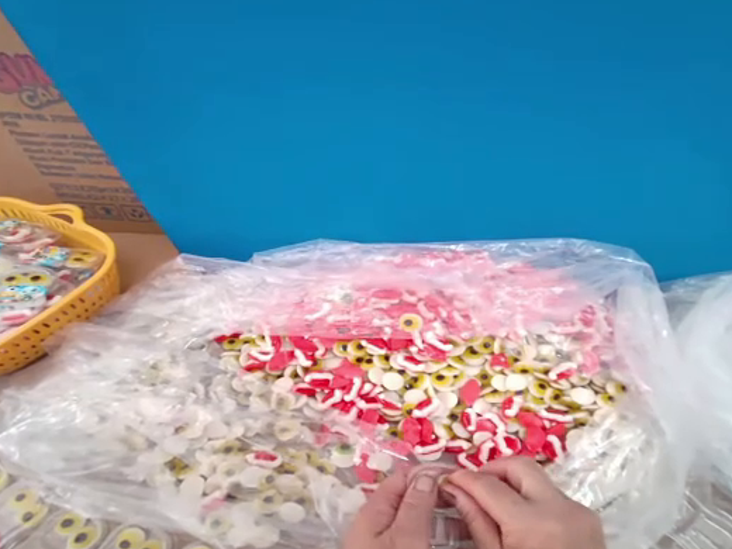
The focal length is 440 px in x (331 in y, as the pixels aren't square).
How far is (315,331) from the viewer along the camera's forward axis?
1.397 ft

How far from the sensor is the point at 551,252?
35.4 centimetres

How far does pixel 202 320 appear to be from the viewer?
1.474 ft

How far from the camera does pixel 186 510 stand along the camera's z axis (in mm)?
339

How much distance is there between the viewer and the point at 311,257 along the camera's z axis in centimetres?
40.7

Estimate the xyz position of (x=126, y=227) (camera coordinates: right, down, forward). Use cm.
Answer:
(-30.4, -7.7, 60.2)

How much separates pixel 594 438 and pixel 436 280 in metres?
0.226

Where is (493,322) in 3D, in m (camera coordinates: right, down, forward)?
(0.120, 0.061, 0.400)

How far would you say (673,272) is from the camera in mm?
620

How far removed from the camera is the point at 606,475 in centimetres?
31.9

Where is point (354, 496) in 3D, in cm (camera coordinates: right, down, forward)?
(-0.9, 23.8, 33.5)

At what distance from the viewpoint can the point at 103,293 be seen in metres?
0.462

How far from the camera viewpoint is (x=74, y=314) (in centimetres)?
43.8
